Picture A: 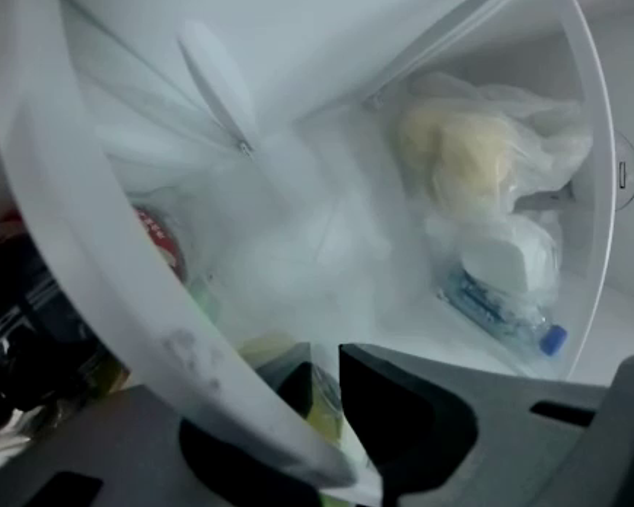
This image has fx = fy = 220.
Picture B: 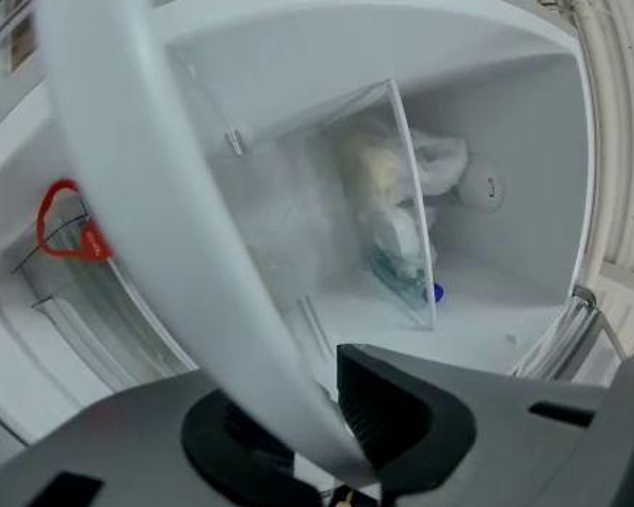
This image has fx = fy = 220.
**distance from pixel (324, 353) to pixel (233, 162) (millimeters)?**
The distance separating pixel (324, 353) and pixel (233, 162) is roughly 437 mm.

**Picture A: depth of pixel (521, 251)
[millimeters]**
In camera coordinates, pixel (521, 251) has a depth of 173 mm.

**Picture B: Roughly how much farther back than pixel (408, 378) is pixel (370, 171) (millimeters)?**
The range offset of pixel (370, 171) beyond pixel (408, 378) is 302 mm.

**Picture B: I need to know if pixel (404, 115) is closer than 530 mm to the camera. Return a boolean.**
True

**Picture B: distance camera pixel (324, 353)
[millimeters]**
Measured from the camera, pixel (324, 353) is 407 mm away.

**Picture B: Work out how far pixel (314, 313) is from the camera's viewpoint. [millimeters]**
The distance from the camera to pixel (314, 313) is 528 mm.

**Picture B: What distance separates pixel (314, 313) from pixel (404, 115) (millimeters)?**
Going straight from pixel (314, 313) to pixel (404, 115) covers 448 mm.

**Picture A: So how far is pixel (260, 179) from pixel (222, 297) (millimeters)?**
Going straight from pixel (260, 179) to pixel (222, 297) covers 190 mm.

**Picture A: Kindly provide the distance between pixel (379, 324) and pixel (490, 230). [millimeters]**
Between pixel (379, 324) and pixel (490, 230), the distance is 274 mm.

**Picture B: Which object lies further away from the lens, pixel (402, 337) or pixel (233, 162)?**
Of pixel (402, 337) and pixel (233, 162), the one with the larger depth is pixel (233, 162).

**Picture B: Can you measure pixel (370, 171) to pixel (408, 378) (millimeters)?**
Pixel (408, 378) lies at a distance from pixel (370, 171) of about 362 mm.

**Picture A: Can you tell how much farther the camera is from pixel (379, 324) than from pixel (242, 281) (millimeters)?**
Relative to the camera, pixel (379, 324) is deeper than pixel (242, 281) by 81 mm.

